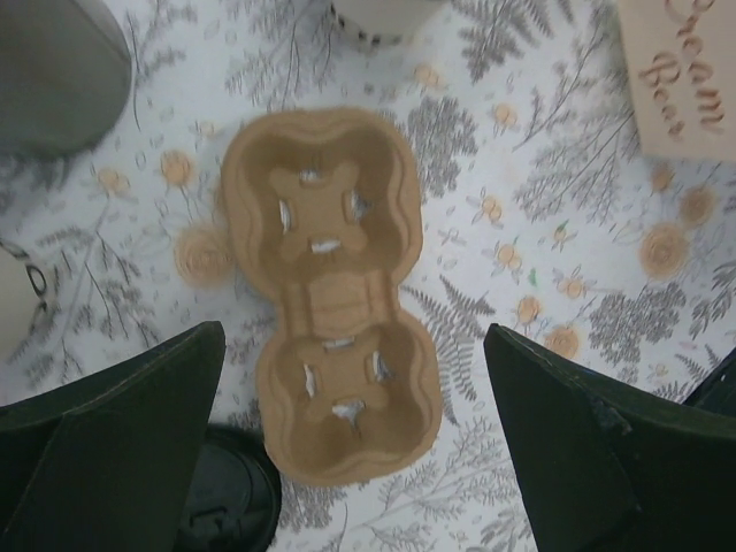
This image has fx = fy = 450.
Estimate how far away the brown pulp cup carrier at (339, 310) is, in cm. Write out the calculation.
Actual size ~ 21.1 cm
Edge pixels: (309, 112), (366, 479)
Size in pixels = sqrt((366 - 309)**2 + (479 - 112)**2) = 371 px
Distance from the camera = focal length * actual size / size in pixels = 450 * 21.1 / 371 = 25.6 cm
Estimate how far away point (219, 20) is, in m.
0.262
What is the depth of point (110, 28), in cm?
23.5
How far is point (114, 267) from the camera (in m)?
0.269
